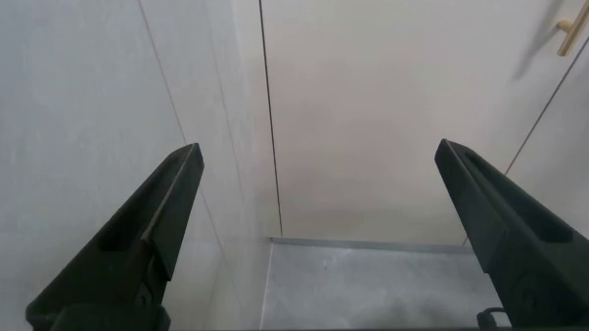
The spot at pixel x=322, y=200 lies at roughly 600 mm from the camera.
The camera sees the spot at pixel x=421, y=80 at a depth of 413 mm.
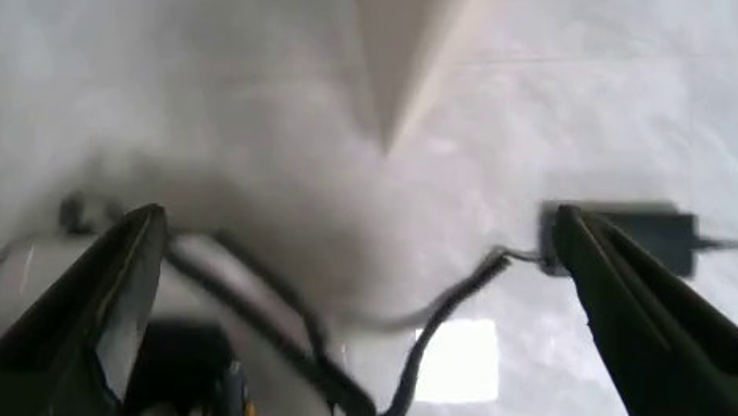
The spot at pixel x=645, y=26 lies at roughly 812 mm from the camera.
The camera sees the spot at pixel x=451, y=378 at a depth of 816 mm.
